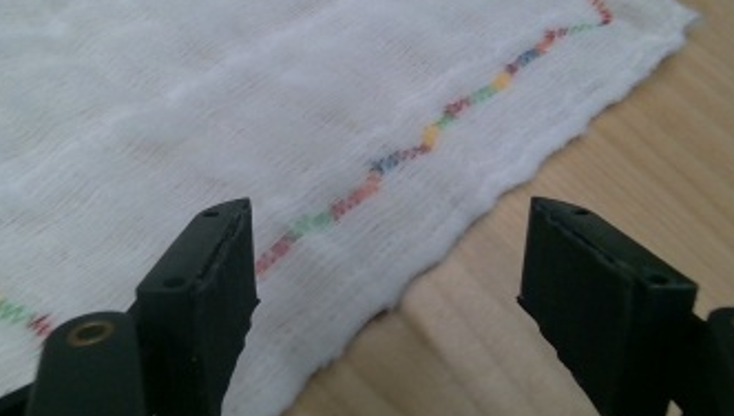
> Depth estimate for pixel <122, 105>, please.
roughly 141 millimetres
> Say whether pixel <153, 299> sits closer to the lens than the cloth @ <158, 87> does.
yes
> Compute the norm of the vector from pixel <290, 408> to the cloth @ <158, 87>.
roughly 102 millimetres
> How far from the camera would you say pixel <533, 184> is?
roughly 158 millimetres
> Depth to pixel <388, 138>, please.
roughly 154 millimetres
> Out of pixel <586, 352> and pixel <290, 408>, which is closer in?
pixel <586, 352>
